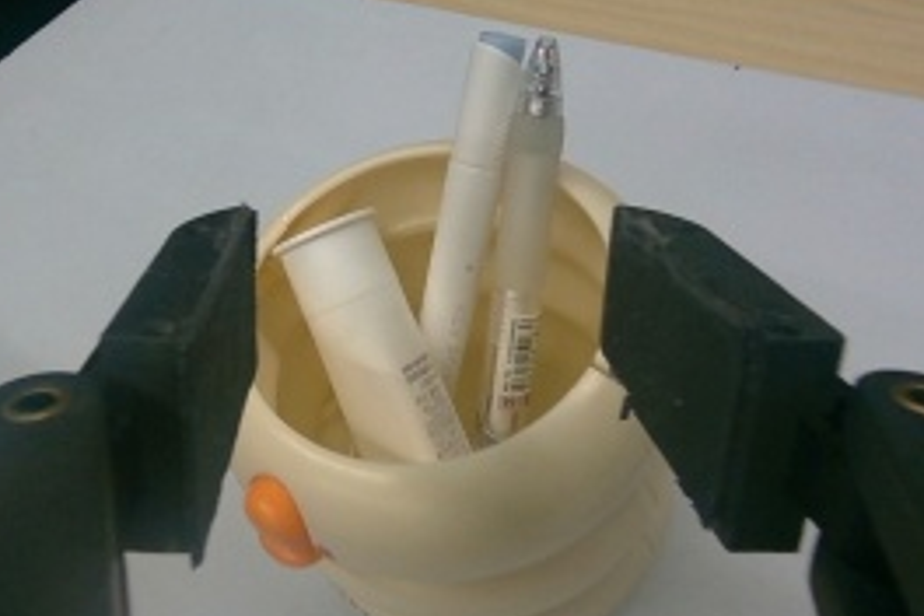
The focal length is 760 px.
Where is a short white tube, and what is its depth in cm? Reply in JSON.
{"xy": [376, 334], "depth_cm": 16.5}
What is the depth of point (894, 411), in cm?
6.2
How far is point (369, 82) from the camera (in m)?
0.36
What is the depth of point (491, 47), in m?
0.16
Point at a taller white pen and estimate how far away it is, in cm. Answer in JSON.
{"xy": [474, 211], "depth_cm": 16.5}
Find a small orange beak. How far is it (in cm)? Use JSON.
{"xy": [271, 519], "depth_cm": 13.6}
